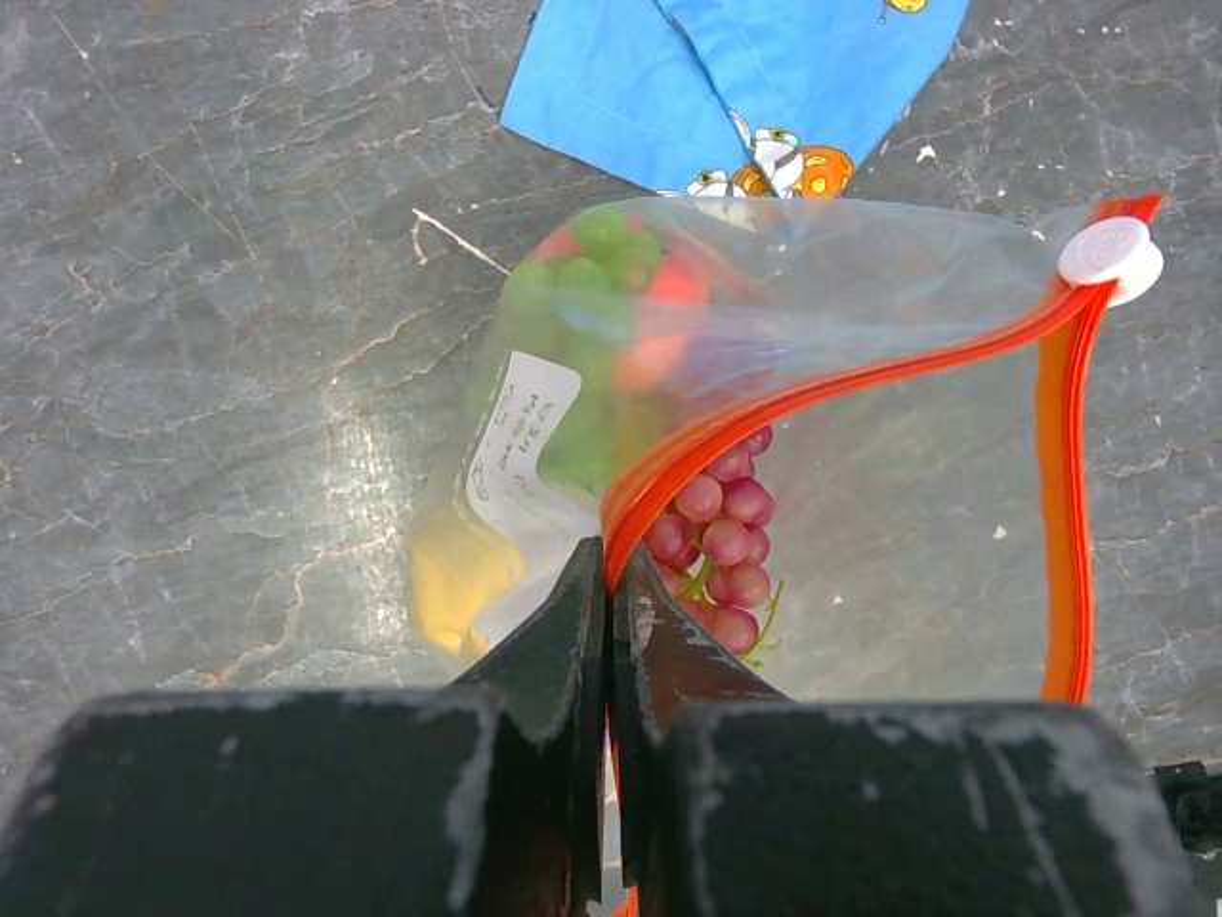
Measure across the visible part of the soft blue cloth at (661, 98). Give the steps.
Physical span ≈ 19.1 cm
Edges: (508, 98), (911, 98)
Span in the image = 911 - 508 = 403 px
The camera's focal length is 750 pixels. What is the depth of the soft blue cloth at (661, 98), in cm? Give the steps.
Depth = focal length × physical span / span in the image = 750 × 19.1 / 403 = 35.5 cm
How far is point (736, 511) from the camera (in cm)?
28.9
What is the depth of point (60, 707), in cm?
34.0
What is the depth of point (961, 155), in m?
0.377
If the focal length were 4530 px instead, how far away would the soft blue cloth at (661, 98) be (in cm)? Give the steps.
Depth = focal length × physical span / span in the image = 4530 × 19.1 / 403 = 214.7 cm
